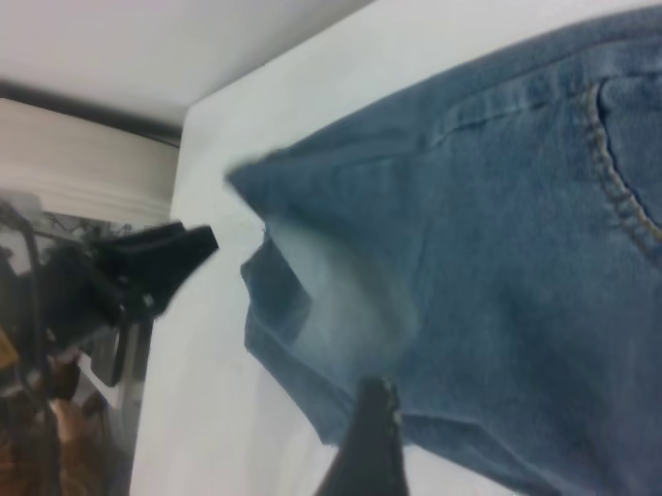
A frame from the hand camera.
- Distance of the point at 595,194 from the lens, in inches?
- approx. 10.3 inches
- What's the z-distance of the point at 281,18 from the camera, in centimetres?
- approx. 57.8 centimetres
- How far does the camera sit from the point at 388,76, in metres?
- approx. 0.439 metres
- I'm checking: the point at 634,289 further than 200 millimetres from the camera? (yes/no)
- yes
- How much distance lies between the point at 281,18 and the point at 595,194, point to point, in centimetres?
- approx. 40.0 centimetres
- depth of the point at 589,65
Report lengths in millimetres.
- approx. 274 millimetres
